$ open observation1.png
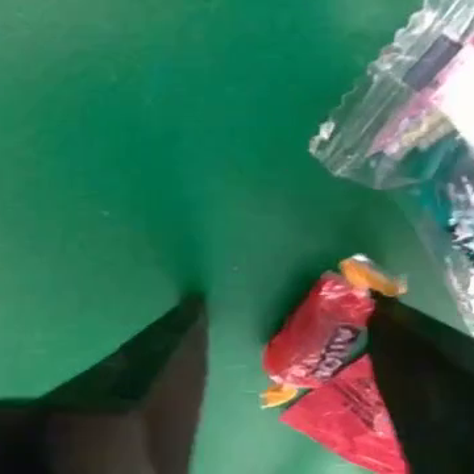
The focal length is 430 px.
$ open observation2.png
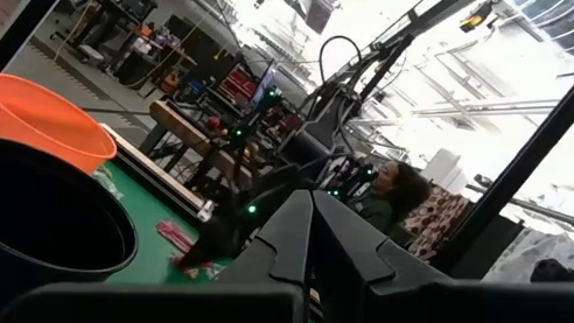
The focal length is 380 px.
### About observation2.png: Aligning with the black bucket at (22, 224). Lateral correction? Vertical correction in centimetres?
23.6 to the left; 12.2 down

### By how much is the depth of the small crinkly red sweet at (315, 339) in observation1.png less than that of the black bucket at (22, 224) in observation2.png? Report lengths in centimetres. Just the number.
23.3

